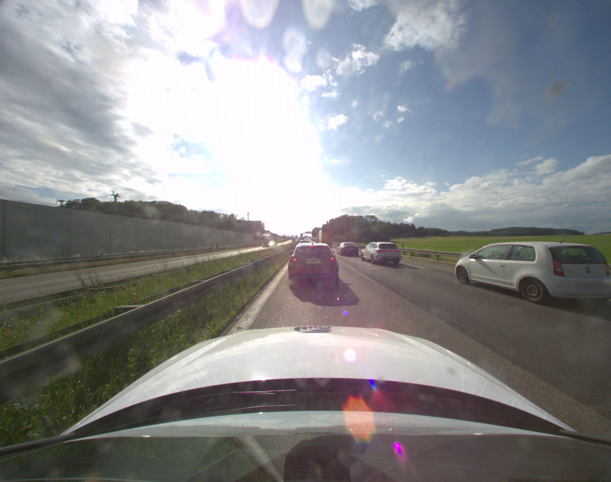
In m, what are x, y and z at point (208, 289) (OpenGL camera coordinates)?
(-2.18, -1.06, -4.94)

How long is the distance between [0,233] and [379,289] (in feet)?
97.8

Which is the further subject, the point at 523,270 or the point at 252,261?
the point at 252,261

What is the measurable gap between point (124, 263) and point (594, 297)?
101ft

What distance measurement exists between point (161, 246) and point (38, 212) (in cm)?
1818

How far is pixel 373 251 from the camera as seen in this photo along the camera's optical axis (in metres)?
14.7

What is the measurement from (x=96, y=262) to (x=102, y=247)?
10.1 meters

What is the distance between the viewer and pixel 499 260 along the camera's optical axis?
6415 mm

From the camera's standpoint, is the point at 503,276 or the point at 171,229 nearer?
the point at 503,276

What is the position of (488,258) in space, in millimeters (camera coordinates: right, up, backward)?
(5554, -568, -7091)

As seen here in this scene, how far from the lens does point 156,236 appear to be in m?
38.1

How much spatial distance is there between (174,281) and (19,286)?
11.3m

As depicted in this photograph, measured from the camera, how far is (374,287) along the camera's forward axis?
725 centimetres

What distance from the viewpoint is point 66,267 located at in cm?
1755

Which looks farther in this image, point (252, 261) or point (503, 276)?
point (252, 261)

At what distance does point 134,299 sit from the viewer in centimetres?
370

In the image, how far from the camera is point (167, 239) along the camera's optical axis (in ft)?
134

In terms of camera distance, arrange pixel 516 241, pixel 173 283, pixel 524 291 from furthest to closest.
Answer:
pixel 516 241
pixel 524 291
pixel 173 283

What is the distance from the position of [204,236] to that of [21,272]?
41940 millimetres

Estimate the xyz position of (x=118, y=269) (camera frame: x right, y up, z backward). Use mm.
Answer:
(-14324, -2190, -17114)

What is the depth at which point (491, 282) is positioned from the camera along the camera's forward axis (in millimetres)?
6647

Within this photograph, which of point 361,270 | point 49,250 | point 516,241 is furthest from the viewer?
point 49,250

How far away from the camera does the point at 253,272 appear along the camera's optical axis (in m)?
8.48
